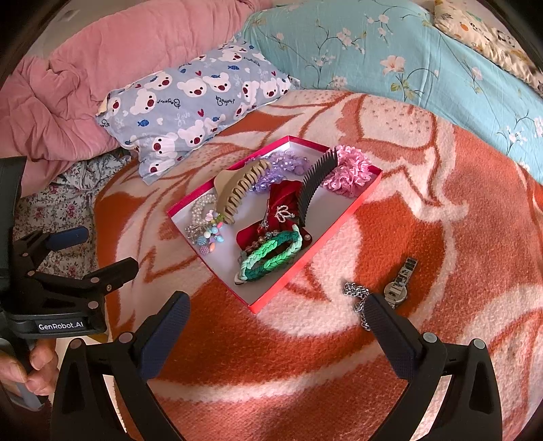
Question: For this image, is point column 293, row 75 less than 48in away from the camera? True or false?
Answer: True.

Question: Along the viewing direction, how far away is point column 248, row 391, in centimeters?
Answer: About 15.4cm.

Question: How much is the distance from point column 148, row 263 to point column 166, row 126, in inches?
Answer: About 13.1in.

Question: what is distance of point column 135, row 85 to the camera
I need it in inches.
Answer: About 13.5in.

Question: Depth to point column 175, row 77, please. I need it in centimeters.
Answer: About 37.3cm.

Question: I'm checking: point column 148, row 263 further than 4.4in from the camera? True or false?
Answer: True.

